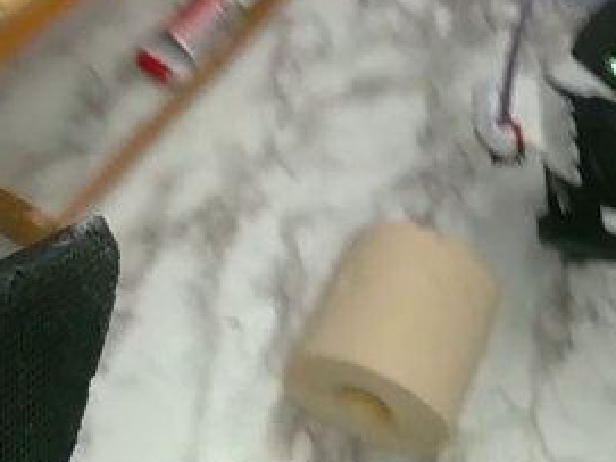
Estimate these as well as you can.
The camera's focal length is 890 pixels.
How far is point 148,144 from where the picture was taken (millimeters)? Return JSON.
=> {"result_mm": 718}
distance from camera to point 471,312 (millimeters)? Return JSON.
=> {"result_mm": 570}
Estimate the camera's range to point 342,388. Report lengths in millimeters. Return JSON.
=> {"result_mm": 578}
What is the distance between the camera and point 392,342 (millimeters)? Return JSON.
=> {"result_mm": 539}
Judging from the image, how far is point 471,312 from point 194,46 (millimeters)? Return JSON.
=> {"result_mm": 325}
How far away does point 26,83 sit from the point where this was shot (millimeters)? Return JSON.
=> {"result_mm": 735}
